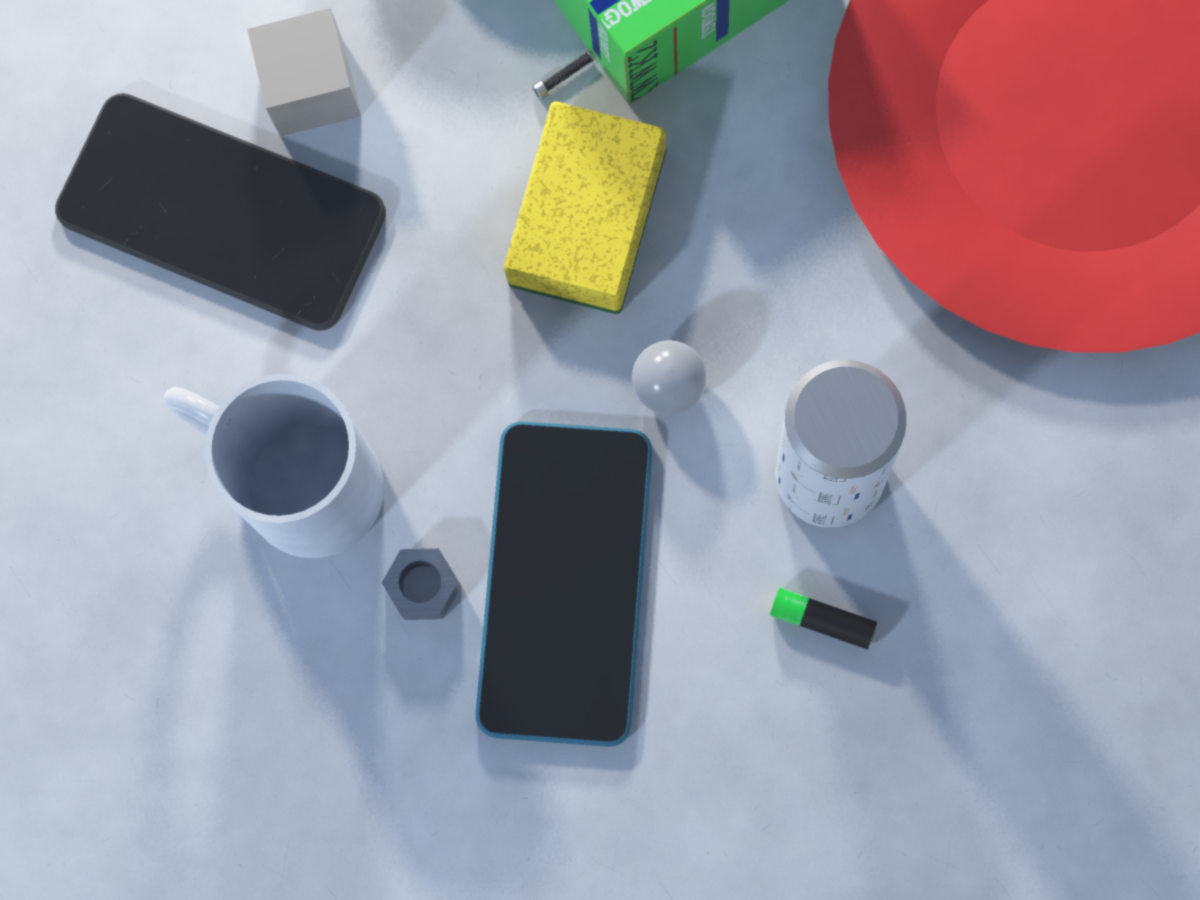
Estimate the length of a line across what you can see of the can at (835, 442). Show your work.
True span: about 5.1 cm
Edge pixels: (783, 423), (892, 464)
Apparent span = sqrt((892 - 783)^2 + (464 - 423)^2) = 116 px
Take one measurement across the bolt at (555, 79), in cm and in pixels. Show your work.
True span: about 3.4 cm
Edge pixels: (535, 93), (591, 56)
Apparent span = sqrt((591 - 535)^2 + (93 - 56)^2) = 67 px
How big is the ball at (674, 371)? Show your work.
True span: about 3.6 cm
Edge pixels: (643, 404), (695, 351)
Apparent span = sqrt((695 - 643)^2 + (404 - 351)^2) = 74 px
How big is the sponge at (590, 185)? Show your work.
True span: about 9.4 cm
Edge pixels: (559, 299), (611, 115)
Apparent span = sqrt((611 - 559)^2 + (299 - 115)^2) = 191 px
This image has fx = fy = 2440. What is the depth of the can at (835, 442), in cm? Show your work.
Depth = focal length * true span / apparent span = 2440 * 5.1 / 116 = 107.3 cm
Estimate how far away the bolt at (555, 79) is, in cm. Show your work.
Depth = focal length * true span / apparent span = 2440 * 3.4 / 67 = 123.8 cm
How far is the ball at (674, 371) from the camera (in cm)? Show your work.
Depth = focal length * true span / apparent span = 2440 * 3.6 / 74 = 118.7 cm
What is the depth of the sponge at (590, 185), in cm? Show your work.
Depth = focal length * true span / apparent span = 2440 * 9.4 / 191 = 120.1 cm
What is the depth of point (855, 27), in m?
1.220
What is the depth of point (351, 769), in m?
1.170
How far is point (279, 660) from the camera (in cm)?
118.2
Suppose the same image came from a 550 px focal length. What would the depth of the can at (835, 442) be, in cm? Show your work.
Depth = focal length * true span / apparent span = 550 * 5.1 / 116 = 24.2 cm
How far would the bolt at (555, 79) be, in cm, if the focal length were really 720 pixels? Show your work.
Depth = focal length * true span / apparent span = 720 * 3.4 / 67 = 36.5 cm
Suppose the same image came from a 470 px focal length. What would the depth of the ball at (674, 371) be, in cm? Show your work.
Depth = focal length * true span / apparent span = 470 * 3.6 / 74 = 22.9 cm
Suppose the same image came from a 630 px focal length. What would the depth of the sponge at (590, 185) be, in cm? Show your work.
Depth = focal length * true span / apparent span = 630 * 9.4 / 191 = 31.0 cm
